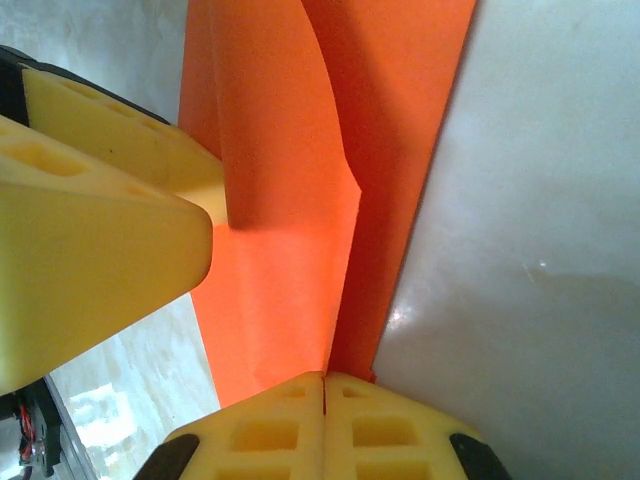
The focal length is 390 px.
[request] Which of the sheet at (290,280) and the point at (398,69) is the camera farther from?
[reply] sheet at (290,280)
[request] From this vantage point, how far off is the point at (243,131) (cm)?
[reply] 9.9
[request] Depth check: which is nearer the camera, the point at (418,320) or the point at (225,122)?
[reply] point at (418,320)
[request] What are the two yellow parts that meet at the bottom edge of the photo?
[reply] Gripper fingers
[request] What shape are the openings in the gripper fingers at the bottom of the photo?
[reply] Roughly rectangular
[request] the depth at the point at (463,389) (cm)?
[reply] 7.2
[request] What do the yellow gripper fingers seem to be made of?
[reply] They seem to be made of molded plastic or rubber.
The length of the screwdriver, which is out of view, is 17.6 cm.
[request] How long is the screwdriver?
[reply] The screwdriver is 17.6 cm long.
